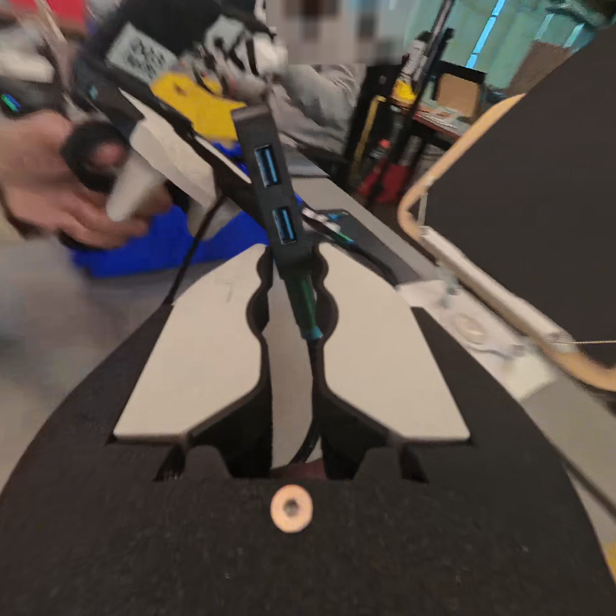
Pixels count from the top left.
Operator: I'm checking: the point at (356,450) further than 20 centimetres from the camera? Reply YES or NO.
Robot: NO
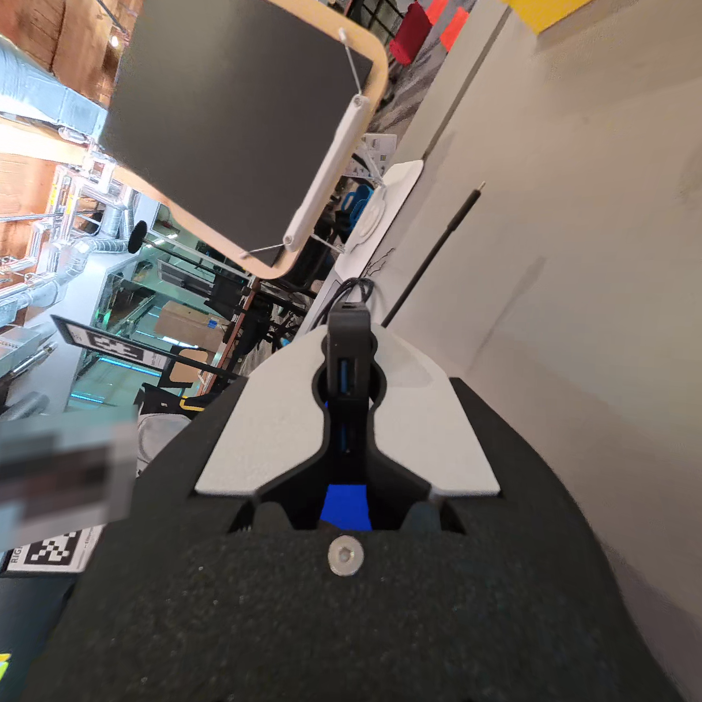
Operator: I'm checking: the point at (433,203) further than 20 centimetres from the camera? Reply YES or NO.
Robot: YES
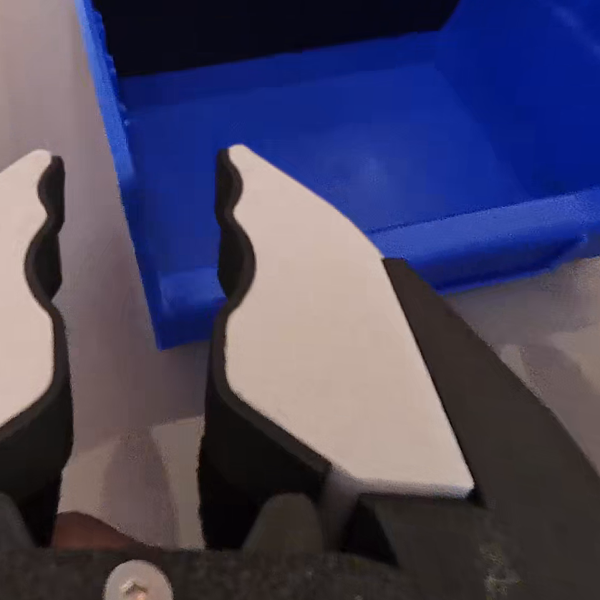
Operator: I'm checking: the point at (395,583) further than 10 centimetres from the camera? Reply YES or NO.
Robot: NO
